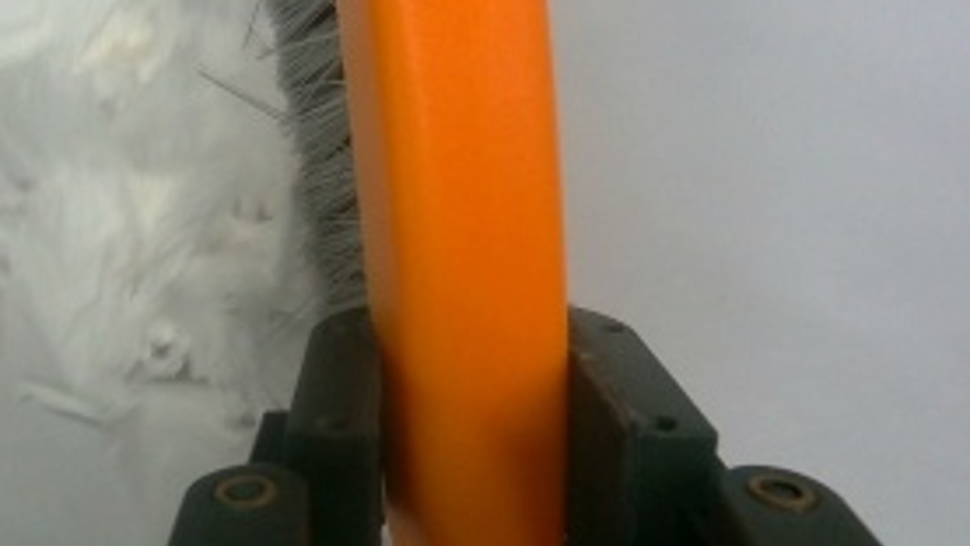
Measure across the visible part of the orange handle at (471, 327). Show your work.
Physical size: about 2.2 cm
Edges: (380, 336), (565, 319)
Apparent size = sqrt((565 - 380)^2 + (336 - 319)^2) = 186 px
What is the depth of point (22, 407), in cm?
17.4
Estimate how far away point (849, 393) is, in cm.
17.4
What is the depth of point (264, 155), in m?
0.181
